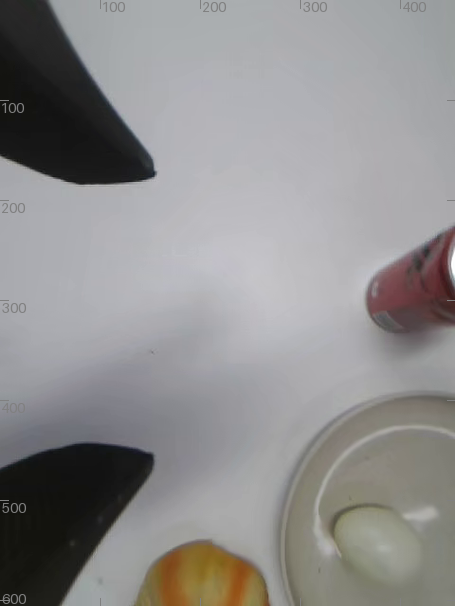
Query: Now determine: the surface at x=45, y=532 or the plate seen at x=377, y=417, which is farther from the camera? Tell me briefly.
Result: The plate seen at x=377, y=417.
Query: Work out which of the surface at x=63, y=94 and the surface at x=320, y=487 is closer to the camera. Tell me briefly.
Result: The surface at x=63, y=94, it seems.
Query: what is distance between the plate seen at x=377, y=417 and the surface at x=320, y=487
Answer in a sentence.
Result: It's about 6.7 cm.
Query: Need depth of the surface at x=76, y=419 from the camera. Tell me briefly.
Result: Estimated at 35.9 cm.
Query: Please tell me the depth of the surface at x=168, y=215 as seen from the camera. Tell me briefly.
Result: Approximately 37.3 cm.
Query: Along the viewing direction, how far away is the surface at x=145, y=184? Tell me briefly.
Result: 37.5 cm, roughly.
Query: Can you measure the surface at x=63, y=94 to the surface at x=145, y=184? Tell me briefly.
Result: Estimated: 30.8 cm.
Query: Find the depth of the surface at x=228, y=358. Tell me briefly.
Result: About 36.4 cm from the camera.
